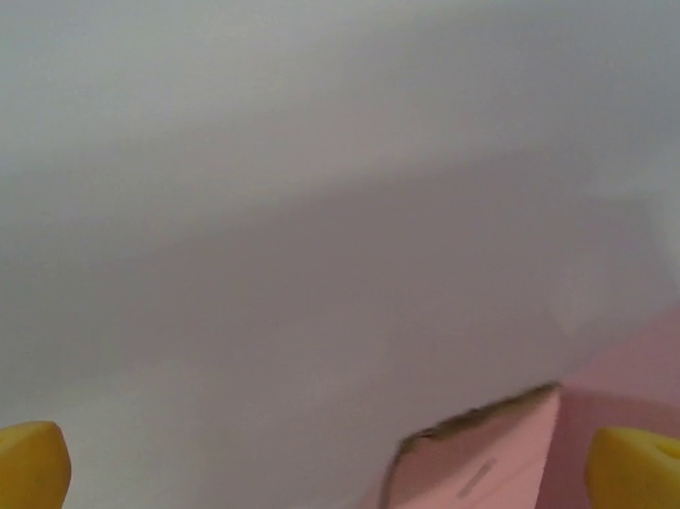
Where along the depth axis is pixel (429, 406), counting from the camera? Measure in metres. Approximately 0.228 metres
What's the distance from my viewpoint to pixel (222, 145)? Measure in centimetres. Approximately 22.2 centimetres
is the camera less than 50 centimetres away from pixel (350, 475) Yes
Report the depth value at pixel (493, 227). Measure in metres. Approximately 0.274 metres
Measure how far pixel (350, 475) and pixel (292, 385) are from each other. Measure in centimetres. Approximately 4.3 centimetres
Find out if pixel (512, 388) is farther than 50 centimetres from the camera No
